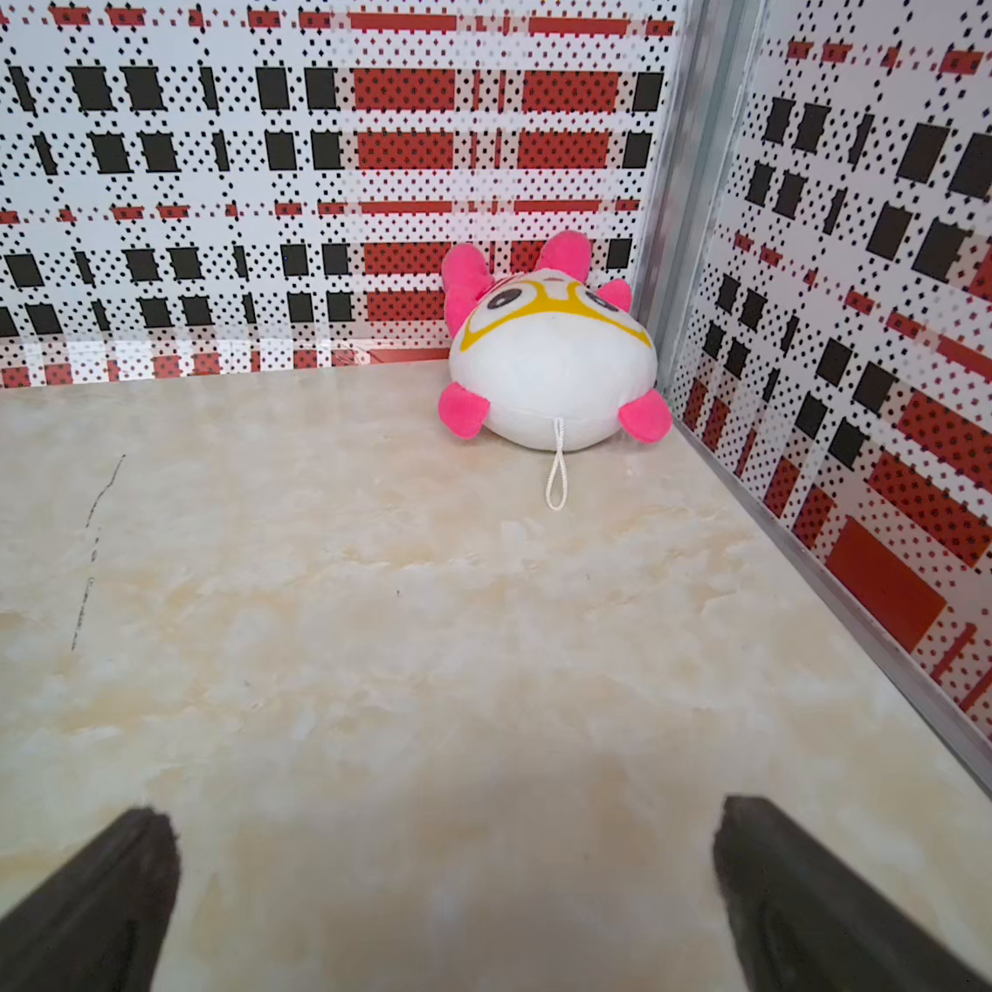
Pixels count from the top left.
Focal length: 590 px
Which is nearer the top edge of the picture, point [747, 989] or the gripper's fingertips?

the gripper's fingertips

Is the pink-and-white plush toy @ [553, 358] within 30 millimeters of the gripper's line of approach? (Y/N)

N

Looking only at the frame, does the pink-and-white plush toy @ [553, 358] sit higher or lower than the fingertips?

higher

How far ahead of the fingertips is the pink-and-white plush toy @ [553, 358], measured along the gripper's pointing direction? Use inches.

10.5 inches

